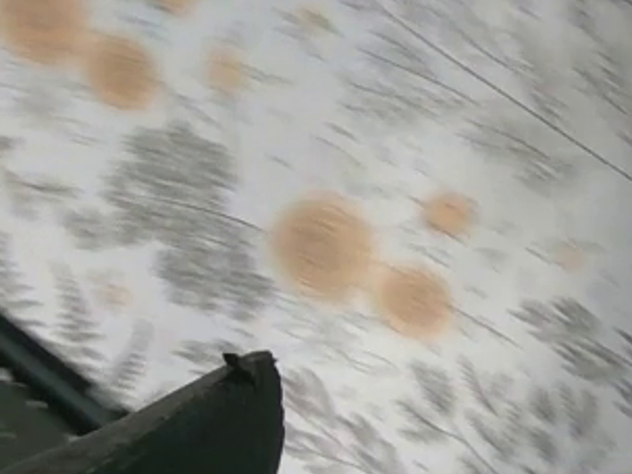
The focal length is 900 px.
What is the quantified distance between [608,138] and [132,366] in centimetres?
22.1

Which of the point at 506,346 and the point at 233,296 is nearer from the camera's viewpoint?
the point at 506,346

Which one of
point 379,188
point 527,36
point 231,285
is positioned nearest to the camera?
point 527,36

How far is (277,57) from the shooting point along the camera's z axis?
36.4 centimetres

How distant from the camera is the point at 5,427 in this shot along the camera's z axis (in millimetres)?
430

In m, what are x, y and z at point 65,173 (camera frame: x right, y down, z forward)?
(-0.098, -0.026, 0.403)

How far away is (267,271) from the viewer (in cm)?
37.9

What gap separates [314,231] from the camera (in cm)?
36.9

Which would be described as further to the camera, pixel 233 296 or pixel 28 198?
pixel 28 198

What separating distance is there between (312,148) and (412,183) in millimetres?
42

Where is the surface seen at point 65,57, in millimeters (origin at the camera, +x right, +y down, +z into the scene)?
(-96, -71, 394)

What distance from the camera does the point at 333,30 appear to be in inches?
13.94

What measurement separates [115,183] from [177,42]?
6.4 cm

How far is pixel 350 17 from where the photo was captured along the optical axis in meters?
0.351

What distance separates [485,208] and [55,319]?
191 mm

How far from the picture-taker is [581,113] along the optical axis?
0.326 m

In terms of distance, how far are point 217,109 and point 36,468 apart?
0.929ft

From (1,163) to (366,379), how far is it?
0.575ft

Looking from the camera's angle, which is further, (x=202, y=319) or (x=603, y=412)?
(x=202, y=319)

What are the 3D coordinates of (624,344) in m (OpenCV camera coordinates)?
(0.118, 0.042, 0.332)

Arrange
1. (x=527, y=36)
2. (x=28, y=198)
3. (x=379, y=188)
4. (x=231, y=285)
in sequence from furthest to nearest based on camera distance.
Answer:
(x=28, y=198) → (x=231, y=285) → (x=379, y=188) → (x=527, y=36)

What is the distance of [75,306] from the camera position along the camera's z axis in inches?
16.18

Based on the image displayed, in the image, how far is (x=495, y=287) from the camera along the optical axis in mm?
347
